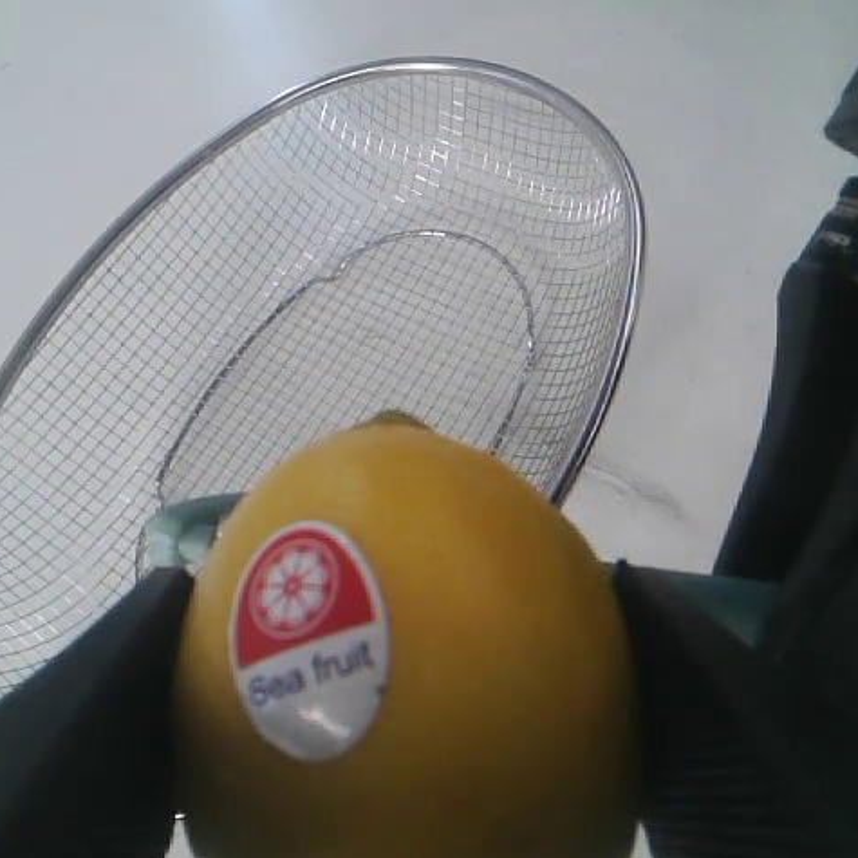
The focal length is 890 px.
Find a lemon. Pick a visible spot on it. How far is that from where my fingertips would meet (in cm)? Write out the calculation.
Where the fingertips would meet: pixel (404, 630), depth ≈ 12.0 cm
Lemon: pixel (405, 660), depth ≈ 8.7 cm
Forward = object depth − fingertip depth = 8.7 − 12.0 = -3.3 cm
Right of the fingertips ≈ 0.0 cm
Down from the fingertips ≈ -0.6 cm
Straight-line distance = √(forward² + right² + down²) = √((-3.3)² + 0.0² + (-0.6)²) = 3.4 cm
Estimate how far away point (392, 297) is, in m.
0.395
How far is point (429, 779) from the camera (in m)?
0.084
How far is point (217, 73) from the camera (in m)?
0.497
